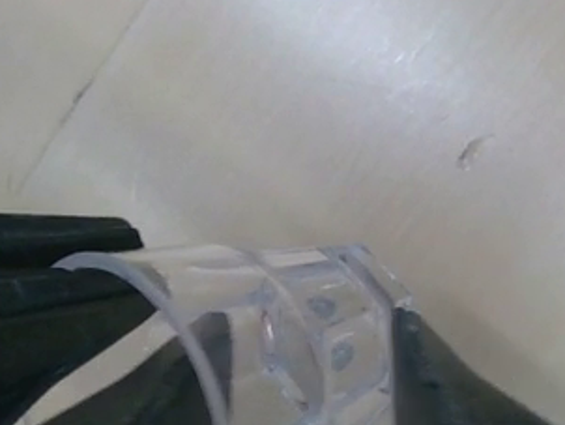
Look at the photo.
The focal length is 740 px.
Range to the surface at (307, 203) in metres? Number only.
0.268
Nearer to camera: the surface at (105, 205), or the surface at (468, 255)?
surface at (468, 255)
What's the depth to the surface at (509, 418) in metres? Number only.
0.088
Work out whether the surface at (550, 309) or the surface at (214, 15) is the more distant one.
surface at (214, 15)
